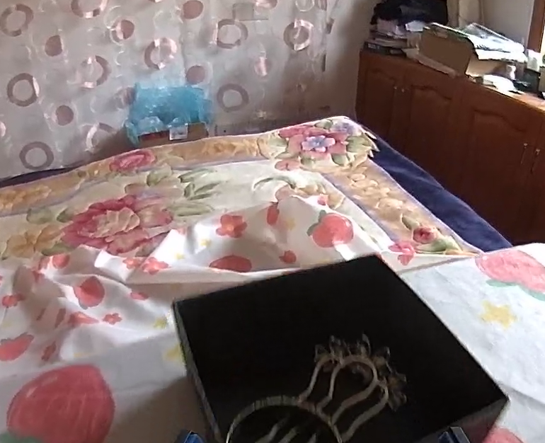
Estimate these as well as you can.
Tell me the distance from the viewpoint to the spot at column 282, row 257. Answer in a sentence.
From the lens, the spot at column 282, row 257 is about 3 ft away.
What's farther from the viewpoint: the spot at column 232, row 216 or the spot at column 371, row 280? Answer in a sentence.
Between the spot at column 232, row 216 and the spot at column 371, row 280, the greater distance from the camera belongs to the spot at column 232, row 216.
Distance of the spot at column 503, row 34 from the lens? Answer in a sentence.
From the viewpoint of this photo, the spot at column 503, row 34 is 6 ft away.
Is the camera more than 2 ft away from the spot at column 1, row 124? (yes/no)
Yes
